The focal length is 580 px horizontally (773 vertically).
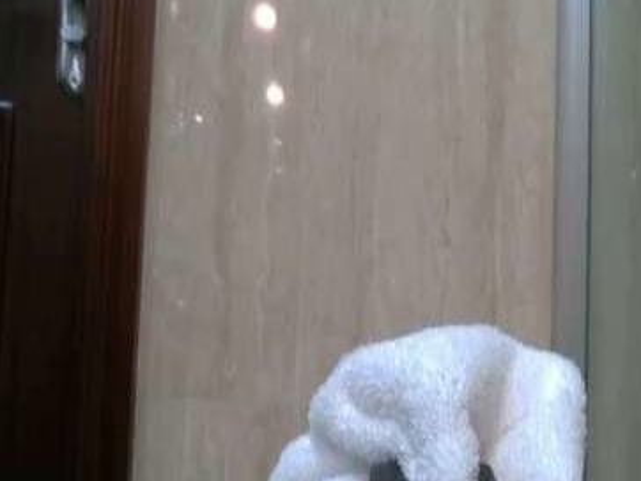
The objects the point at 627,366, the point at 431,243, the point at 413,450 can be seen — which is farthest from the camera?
the point at 431,243

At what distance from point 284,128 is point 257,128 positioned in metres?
0.030

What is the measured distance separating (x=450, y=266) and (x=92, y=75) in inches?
17.17

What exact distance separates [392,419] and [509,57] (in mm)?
596

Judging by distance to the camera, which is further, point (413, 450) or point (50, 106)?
point (50, 106)

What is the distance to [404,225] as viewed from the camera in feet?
2.220

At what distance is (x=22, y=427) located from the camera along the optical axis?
0.741 m

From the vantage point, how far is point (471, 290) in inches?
26.40

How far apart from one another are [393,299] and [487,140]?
0.619 feet

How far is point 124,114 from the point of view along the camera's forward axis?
0.672 m

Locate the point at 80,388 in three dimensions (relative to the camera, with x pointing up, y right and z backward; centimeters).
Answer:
(-11.9, -25.1, -64.1)

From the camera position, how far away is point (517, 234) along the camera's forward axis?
0.679m

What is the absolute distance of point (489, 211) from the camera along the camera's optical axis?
68.1cm

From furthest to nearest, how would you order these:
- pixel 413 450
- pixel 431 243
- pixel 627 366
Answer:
pixel 431 243 > pixel 627 366 > pixel 413 450

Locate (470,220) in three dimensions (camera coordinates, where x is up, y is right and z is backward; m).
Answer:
(0.019, 0.183, -0.679)

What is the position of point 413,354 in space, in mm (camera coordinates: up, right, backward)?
(-30, 33, -195)

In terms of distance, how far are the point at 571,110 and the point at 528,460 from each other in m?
0.583

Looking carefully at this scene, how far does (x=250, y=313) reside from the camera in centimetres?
66.2

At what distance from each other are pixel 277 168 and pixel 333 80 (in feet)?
0.342

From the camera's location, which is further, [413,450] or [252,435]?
[252,435]

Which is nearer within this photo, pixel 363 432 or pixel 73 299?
pixel 363 432

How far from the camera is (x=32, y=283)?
2.488 feet

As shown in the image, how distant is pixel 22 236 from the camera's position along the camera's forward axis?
0.764 meters
